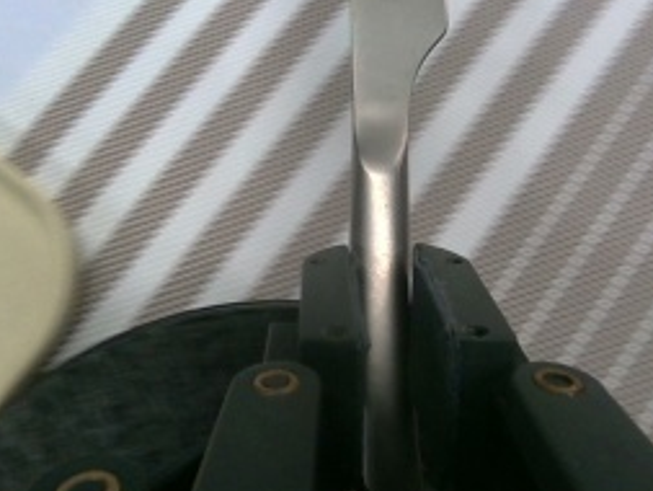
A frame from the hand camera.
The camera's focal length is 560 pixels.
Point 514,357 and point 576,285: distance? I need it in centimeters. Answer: About 9.3 cm.
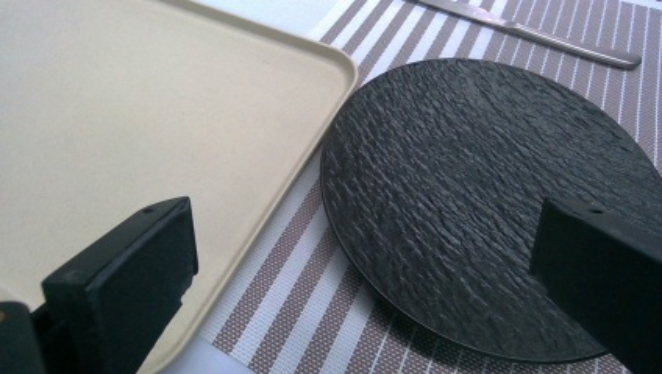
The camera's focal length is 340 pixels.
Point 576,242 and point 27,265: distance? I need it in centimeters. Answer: About 26.4 cm.
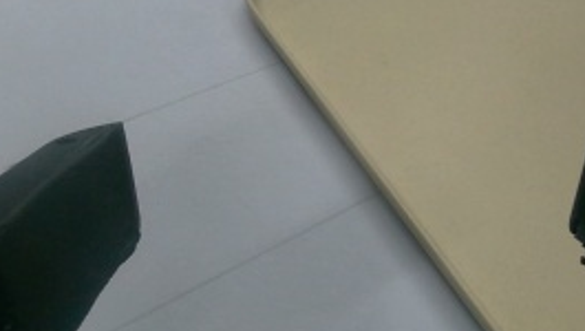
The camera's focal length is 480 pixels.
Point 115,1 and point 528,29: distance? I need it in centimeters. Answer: About 23.7 cm.
